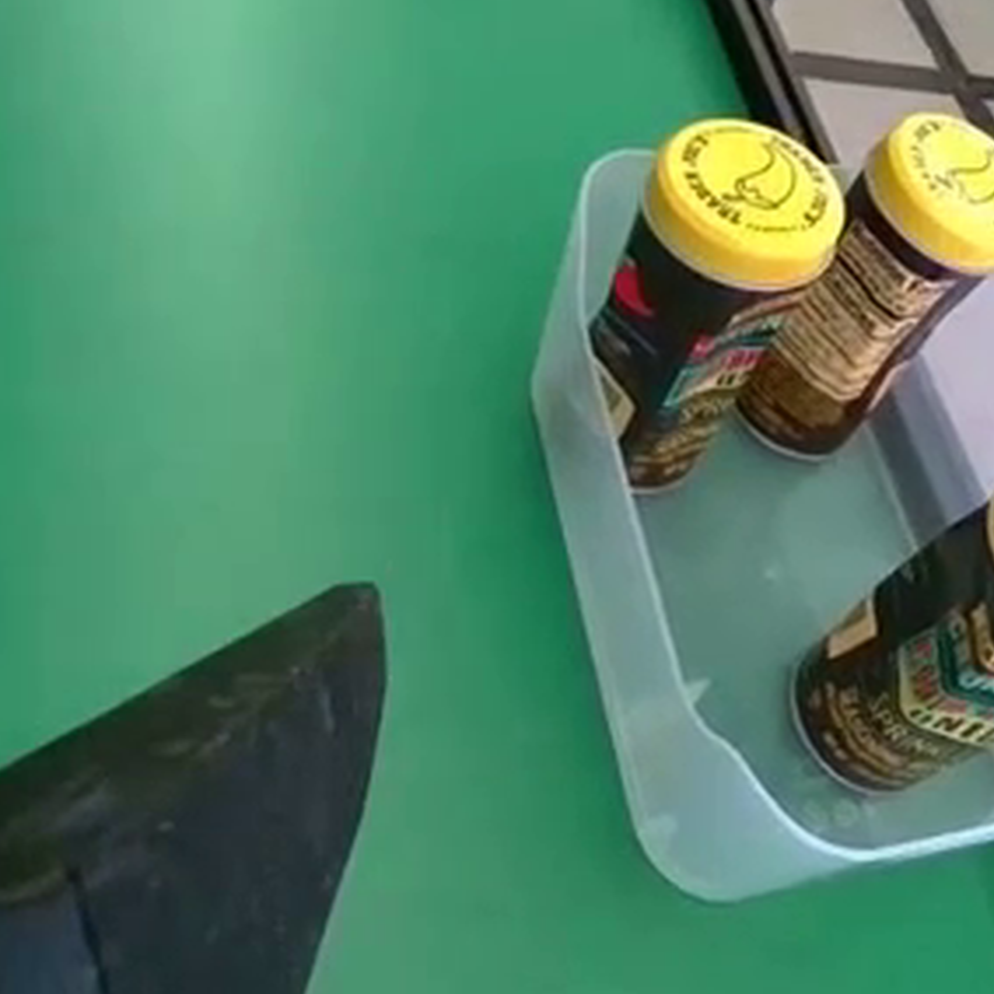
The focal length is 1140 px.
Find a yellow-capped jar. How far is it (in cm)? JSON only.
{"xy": [736, 229], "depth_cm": 27.1}
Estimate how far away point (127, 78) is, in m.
0.382
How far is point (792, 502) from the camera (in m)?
0.377
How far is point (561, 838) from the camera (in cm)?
29.4
